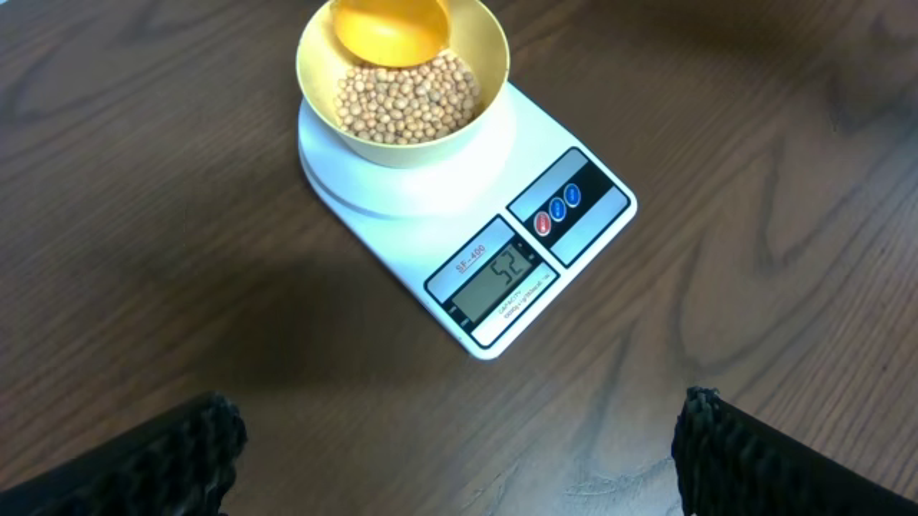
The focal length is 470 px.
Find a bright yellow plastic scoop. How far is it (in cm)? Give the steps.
Location: (393, 30)
Endpoints: (336, 33), (449, 33)
Span in the image = 449 − 336 = 113 px
Physical span ≈ 6.7 cm
Depth = focal length × physical span ÷ span in the image = 470 × 6.7 ÷ 113 = 27.9 cm
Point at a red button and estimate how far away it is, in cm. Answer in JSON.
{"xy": [542, 221], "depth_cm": 29.8}
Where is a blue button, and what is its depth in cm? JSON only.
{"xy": [571, 192], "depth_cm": 30.4}
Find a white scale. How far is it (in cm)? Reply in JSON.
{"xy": [485, 224], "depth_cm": 29.4}
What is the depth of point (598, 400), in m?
0.280
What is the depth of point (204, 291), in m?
0.298
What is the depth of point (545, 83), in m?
0.357
